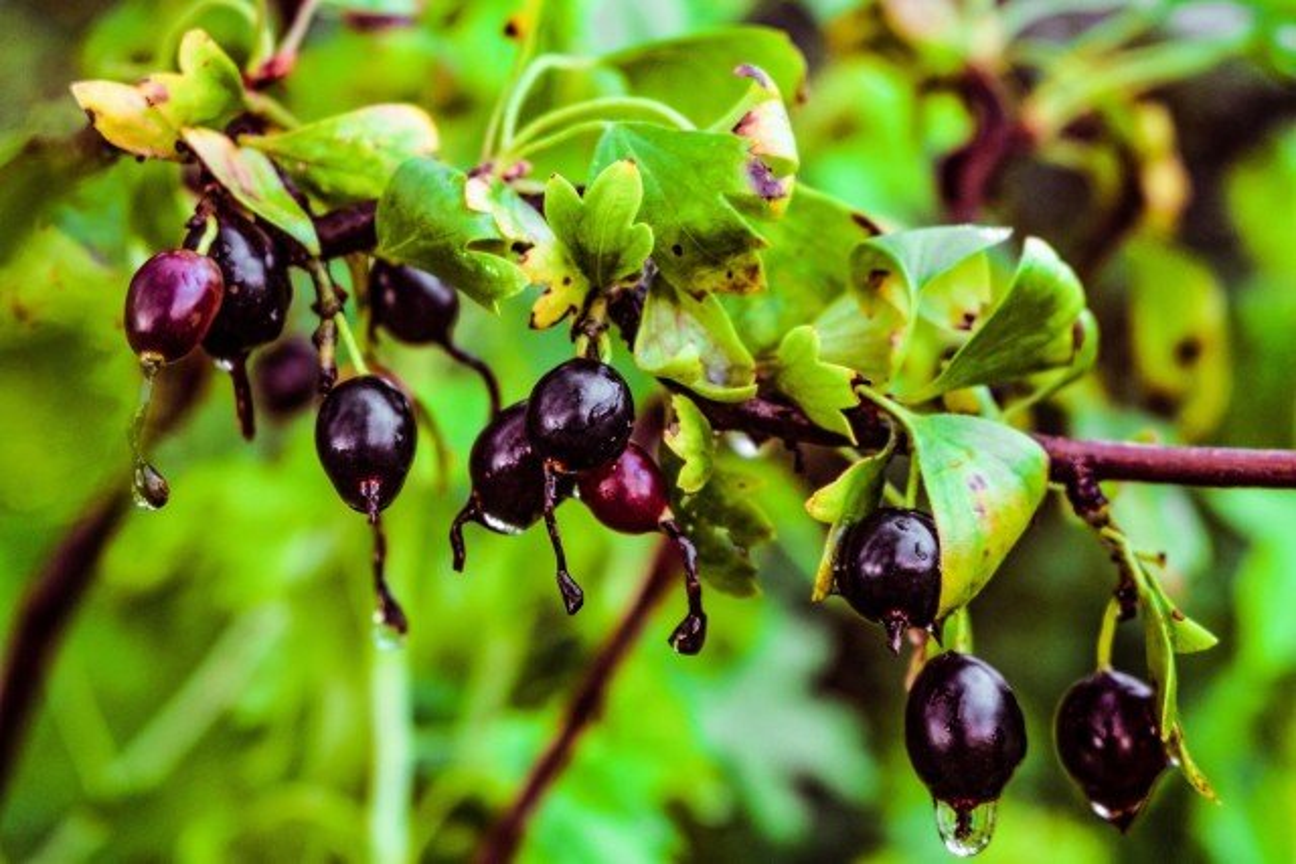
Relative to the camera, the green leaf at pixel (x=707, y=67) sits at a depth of nineteen centimetres.
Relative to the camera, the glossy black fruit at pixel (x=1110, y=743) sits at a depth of fifteen centimetres.
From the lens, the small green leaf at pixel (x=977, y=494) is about fourteen centimetres away.
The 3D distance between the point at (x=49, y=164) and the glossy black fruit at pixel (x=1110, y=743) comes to ten centimetres.
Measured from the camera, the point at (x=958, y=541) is thirteen centimetres away.
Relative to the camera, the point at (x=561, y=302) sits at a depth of fourteen centimetres.
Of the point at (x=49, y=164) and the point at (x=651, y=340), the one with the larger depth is the point at (x=49, y=164).
